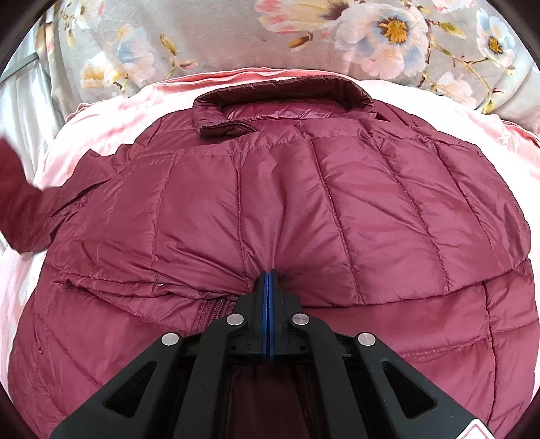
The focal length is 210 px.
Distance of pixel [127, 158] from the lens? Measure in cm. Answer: The camera's distance to pixel [127, 158] comes out to 22.8 cm.
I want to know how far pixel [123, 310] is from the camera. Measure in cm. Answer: From where the picture was taken, pixel [123, 310] is about 9.8 cm away.
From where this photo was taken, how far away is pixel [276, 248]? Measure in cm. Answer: Along the camera's viewing axis, pixel [276, 248] is 11.6 cm out.
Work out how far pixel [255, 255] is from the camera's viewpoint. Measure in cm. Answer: Pixel [255, 255] sits 11.4 cm from the camera.
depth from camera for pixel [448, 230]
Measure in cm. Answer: Judging by eye, pixel [448, 230] is 10.1 cm from the camera.
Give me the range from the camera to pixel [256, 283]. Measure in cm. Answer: Measured from the camera, pixel [256, 283] is 10.9 cm away.
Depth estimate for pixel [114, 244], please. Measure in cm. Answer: From the viewpoint of this photo, pixel [114, 244] is 12.8 cm away.
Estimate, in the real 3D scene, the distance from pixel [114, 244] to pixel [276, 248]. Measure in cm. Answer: Going straight from pixel [114, 244] to pixel [276, 248] covers 12.4 cm.
